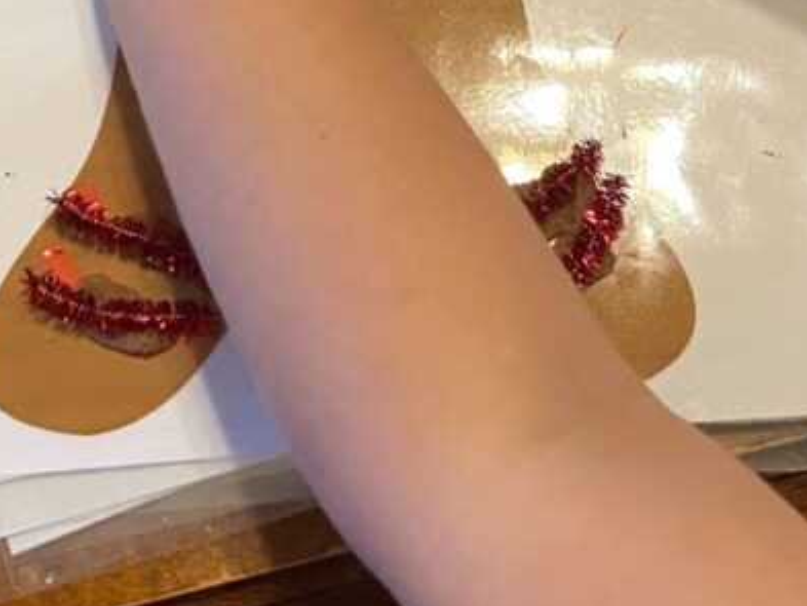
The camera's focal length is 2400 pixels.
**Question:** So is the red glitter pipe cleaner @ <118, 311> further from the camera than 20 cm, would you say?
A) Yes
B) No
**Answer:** A

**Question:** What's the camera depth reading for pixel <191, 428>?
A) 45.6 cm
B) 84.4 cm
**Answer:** A

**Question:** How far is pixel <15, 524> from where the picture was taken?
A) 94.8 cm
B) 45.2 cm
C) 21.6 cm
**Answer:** B

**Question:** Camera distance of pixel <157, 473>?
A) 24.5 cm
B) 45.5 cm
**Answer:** B

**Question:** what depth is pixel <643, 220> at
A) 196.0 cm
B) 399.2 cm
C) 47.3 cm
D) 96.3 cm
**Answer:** C

